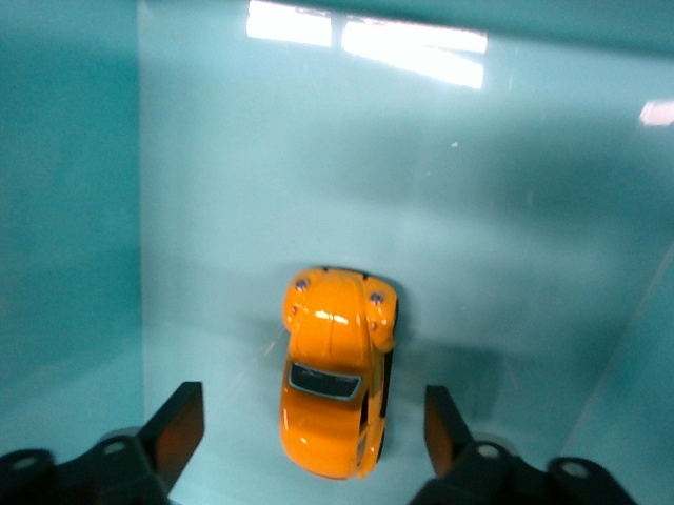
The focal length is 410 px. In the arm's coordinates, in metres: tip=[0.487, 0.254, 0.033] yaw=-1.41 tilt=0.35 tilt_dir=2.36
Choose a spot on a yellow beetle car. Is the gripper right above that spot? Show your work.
Yellow beetle car: at (334, 383)
Where the gripper would land: (314, 411)
Gap right in the picture: about 0.008 m
Gap up in the picture: about 0.014 m
Picture right, in the arm's axes = (cos(yaw), sin(yaw)) = (cos(-1.41), sin(-1.41)) = (0.160, -0.987)
Picture up, in the arm's axes = (-sin(yaw), cos(yaw)) = (0.987, 0.160)
Move = gap right * picture right + gap up * picture up = 0.008 * (0.160, -0.987) + 0.014 * (0.987, 0.160) = (0.015, -0.006) m
Target = tip + move = (0.487, 0.254) + (0.015, -0.006) = (0.502, 0.248) m
Length of the move = sqrt(0.015^2 + (-0.006)^2) = 0.016 m
Lined up (within 0.02 m)? 0.016 < 0.02, so yes
